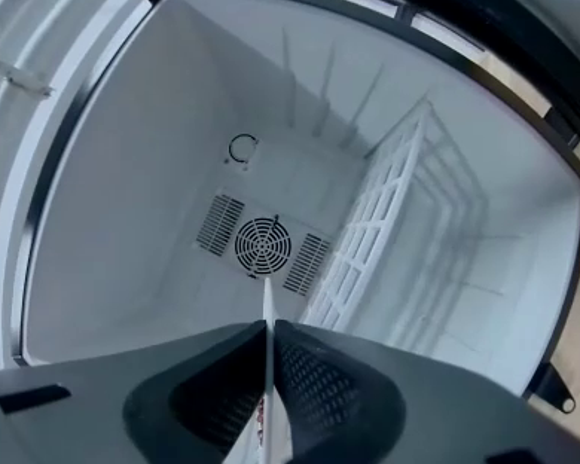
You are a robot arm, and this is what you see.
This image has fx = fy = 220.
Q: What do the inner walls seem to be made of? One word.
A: Plastic
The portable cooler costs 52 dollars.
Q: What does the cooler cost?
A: 52 dollars
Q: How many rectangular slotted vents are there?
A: There are two rectangular slotted vents.
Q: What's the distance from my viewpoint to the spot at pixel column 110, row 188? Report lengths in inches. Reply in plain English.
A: The camera sees the spot at pixel column 110, row 188 at a depth of 6.6 inches.
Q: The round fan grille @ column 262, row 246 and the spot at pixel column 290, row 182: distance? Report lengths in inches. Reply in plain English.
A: The distance from the round fan grille @ column 262, row 246 to the spot at pixel column 290, row 182 is 4.0 inches.
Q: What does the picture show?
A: A gripper holding something thin and pale is seen above an open, white-lined compartment with a rack and vents inside.
